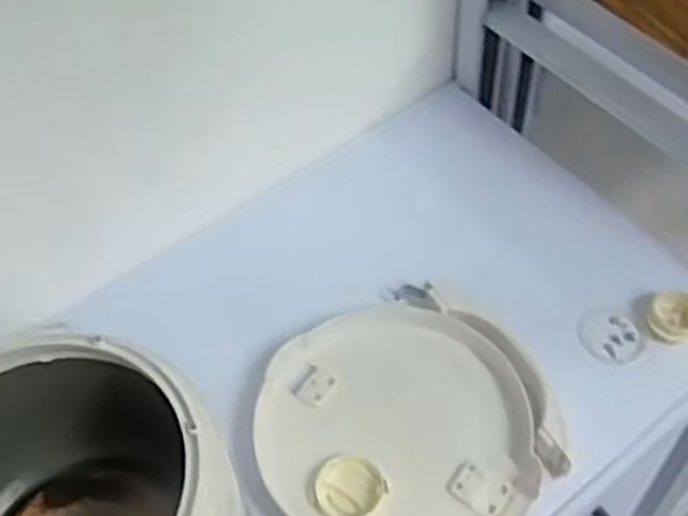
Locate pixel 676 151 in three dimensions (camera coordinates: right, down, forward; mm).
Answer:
(295, -95, 757)

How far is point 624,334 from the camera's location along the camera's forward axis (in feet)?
2.370

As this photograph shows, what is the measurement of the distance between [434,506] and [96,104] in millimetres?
459

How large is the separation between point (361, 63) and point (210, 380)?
1.119ft

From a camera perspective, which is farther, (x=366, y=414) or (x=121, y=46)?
(x=121, y=46)

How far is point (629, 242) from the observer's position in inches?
29.68

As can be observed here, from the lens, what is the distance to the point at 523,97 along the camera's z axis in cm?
99.7

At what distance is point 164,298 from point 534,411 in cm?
35.3

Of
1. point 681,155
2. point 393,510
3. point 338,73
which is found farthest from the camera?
point 338,73

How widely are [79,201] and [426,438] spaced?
375 millimetres

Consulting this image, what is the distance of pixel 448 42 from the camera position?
2.926 ft

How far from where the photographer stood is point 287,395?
2.286 ft

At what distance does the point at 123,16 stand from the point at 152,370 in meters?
0.418

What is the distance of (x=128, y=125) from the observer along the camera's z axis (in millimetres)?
808

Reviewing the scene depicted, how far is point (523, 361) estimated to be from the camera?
67.7 centimetres

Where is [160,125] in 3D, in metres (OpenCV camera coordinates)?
(-0.171, -0.124, 0.823)

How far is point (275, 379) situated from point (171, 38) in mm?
338

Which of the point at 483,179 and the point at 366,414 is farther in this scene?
the point at 483,179

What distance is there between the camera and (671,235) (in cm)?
154.8

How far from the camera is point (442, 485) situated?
2.111 feet

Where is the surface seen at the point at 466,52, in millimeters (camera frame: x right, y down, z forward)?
(128, -214, 901)

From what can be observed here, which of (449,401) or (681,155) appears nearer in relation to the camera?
(449,401)

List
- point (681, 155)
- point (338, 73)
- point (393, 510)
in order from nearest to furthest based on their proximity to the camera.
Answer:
1. point (393, 510)
2. point (681, 155)
3. point (338, 73)
